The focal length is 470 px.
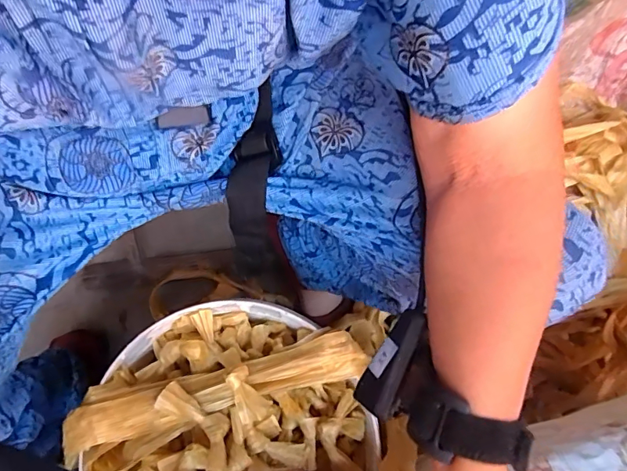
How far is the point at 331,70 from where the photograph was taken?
35.5 cm

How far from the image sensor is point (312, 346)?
0.419m

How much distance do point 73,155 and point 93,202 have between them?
3.8 cm

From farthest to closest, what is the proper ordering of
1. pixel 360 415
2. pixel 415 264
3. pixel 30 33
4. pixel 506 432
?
1. pixel 360 415
2. pixel 415 264
3. pixel 506 432
4. pixel 30 33

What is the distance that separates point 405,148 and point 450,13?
0.451 ft

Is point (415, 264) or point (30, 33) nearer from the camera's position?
point (30, 33)

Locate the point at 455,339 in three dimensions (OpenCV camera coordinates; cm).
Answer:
(7.4, 5.5, 25.0)

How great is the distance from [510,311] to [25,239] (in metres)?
0.310

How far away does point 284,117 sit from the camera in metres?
0.350

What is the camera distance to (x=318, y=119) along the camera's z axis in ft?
1.155

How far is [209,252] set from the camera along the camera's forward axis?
0.706 m

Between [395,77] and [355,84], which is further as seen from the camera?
[355,84]

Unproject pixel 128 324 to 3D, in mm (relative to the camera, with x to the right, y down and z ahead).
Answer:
(-274, 132, 671)

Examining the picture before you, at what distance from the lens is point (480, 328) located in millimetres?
244

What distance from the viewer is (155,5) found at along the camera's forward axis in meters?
0.212

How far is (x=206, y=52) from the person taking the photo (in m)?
0.243

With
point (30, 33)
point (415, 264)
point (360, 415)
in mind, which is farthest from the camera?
point (360, 415)

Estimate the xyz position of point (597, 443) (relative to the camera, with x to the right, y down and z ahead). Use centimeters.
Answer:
(21.1, 15.5, 35.8)

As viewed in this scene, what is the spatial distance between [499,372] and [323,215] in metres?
0.161

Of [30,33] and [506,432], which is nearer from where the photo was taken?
[30,33]

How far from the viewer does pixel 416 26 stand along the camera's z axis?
0.209m

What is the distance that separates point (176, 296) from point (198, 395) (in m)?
0.309

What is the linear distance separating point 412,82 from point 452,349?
0.453ft
